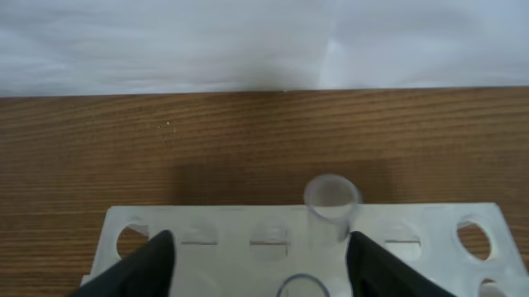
Right or left: which way to slide the gripper toward the rack at <216, 239>?
I'd say left.
What forward advance puts the fingertips level with the rack at <216, 239>?
Approx. 1.3 cm.
